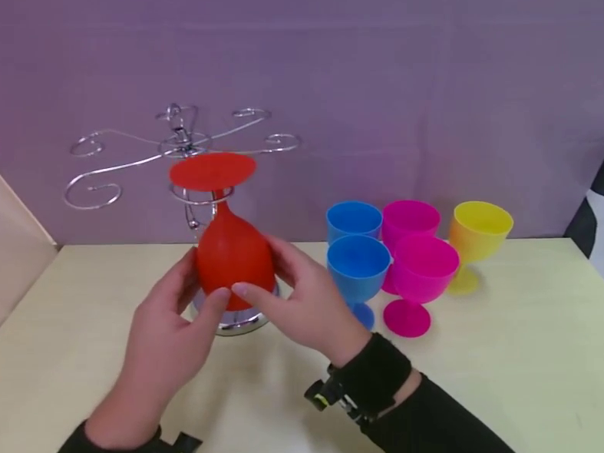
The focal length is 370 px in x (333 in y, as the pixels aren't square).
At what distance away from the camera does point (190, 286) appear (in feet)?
1.36

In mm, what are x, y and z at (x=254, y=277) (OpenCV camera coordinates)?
(-49, 58, 387)

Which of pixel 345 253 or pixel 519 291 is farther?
pixel 519 291

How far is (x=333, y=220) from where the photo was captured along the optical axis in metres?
0.52

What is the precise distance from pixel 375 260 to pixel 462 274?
26.9 centimetres

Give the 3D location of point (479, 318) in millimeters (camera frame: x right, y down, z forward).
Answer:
(281, 161, 566)

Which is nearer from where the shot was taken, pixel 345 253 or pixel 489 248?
pixel 345 253

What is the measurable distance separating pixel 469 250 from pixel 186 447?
451 millimetres

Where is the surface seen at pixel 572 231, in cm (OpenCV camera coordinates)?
(53.3, 1.0, 68.3)

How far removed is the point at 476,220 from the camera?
1.708 ft

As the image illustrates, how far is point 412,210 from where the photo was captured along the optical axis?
526mm

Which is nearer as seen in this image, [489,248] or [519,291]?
[489,248]

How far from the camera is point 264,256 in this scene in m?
0.40

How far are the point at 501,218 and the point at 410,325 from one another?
230 mm

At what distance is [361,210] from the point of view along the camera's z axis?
529mm

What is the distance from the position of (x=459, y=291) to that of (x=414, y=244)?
20.5 centimetres

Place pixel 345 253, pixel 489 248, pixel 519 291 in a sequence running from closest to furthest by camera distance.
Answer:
pixel 345 253
pixel 489 248
pixel 519 291

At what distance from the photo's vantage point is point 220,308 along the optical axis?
36.7 centimetres

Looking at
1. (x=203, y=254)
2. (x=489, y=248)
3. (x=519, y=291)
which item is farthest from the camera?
(x=519, y=291)

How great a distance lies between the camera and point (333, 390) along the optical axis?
35.9 cm

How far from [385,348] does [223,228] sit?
0.21m

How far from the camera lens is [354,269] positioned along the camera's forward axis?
1.500 ft

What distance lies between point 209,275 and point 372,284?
203 mm
